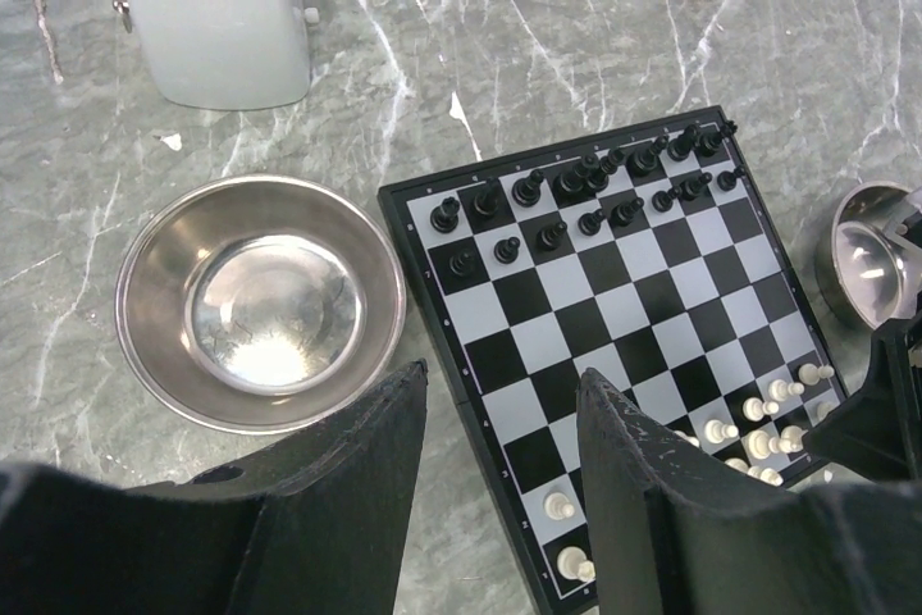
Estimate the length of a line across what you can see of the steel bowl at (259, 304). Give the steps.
True size ≈ 13.8 cm
Edges: (132, 367), (386, 239)
Apparent size = √((386 - 132)² + (367 - 239)²) = 284 px
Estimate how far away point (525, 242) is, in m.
0.36
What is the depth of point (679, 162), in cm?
41.5
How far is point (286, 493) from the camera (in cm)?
6.4
